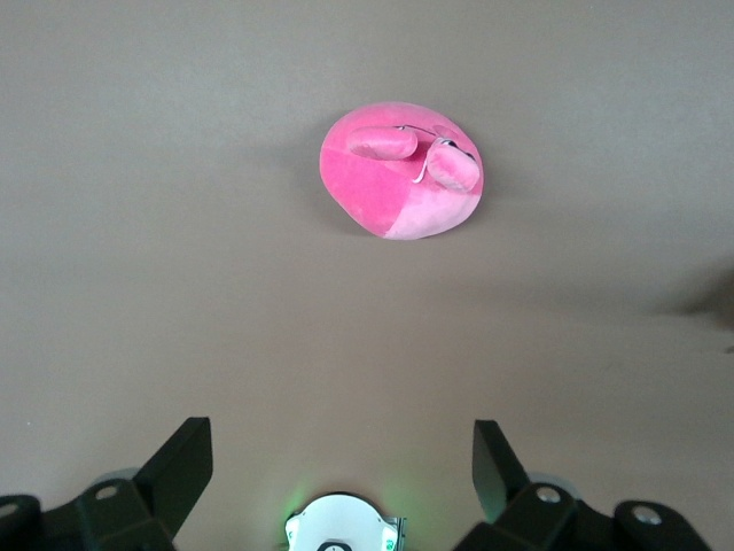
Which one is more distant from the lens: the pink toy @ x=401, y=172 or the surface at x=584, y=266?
surface at x=584, y=266
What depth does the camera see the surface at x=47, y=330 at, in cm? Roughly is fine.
68
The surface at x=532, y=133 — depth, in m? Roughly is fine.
0.55
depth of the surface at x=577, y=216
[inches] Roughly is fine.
23
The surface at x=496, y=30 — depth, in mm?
526
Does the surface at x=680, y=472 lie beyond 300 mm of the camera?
yes
